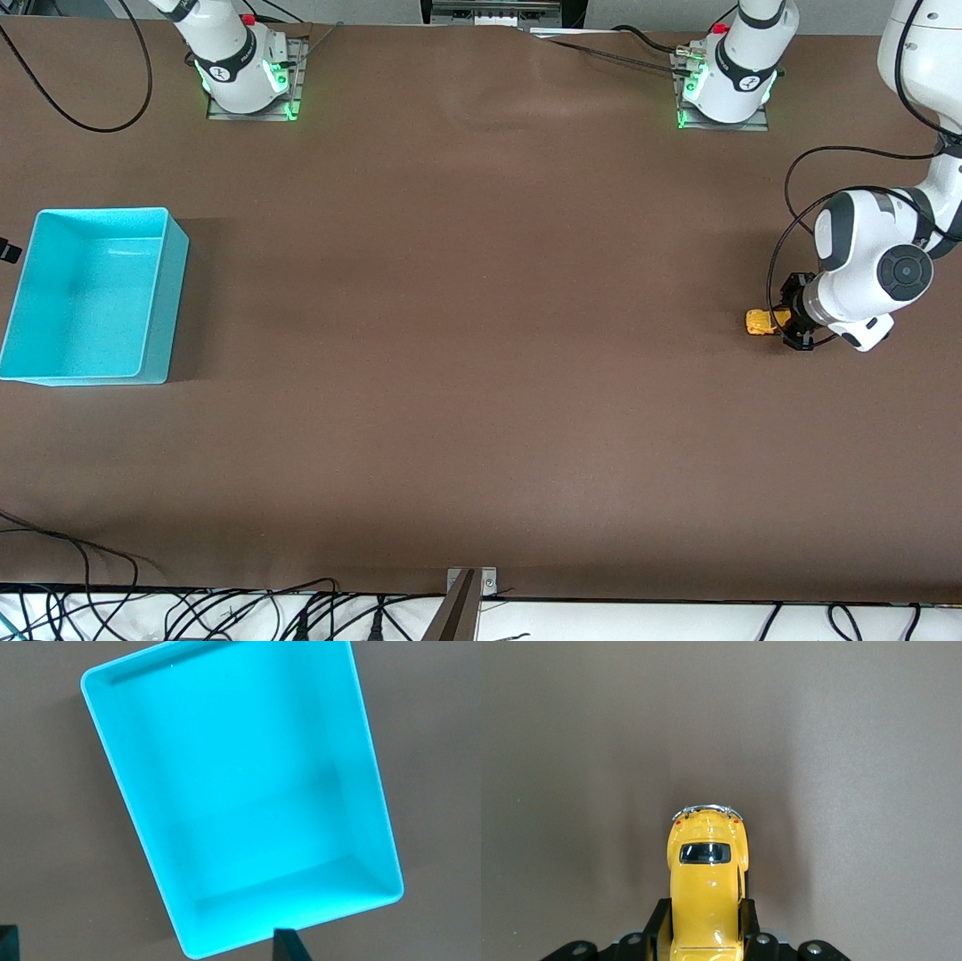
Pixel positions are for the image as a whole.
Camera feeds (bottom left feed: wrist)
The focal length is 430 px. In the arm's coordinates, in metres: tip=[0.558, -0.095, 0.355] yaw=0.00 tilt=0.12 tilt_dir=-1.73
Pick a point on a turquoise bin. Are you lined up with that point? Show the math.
Turquoise bin: pixel (152, 835)
Going straight down, the gripper lands at: (171, 761)
Offset right in the image ≈ -0.021 m
Offset up in the image ≈ -0.070 m
Image right, in the arm's axes = (cos(yaw), sin(yaw)) = (cos(0.00), sin(0.00)) = (1.000, 0.000)
Image up, in the arm's axes = (-sin(yaw), cos(yaw)) = (0.000, 1.000)
Move = offset right × image right + offset up × image up = -0.021 × (1.000, 0.000) + (-0.070) × (0.000, 1.000) = (-0.021, -0.070) m
Target = tip + move = (0.558, -0.095) + (-0.021, -0.070) = (0.537, -0.165) m
Distance to move = √((-0.021)² + (-0.070)²) = 0.073 m
Lined up (within 0.02 m)? 0.073 ≥ 0.02, so no
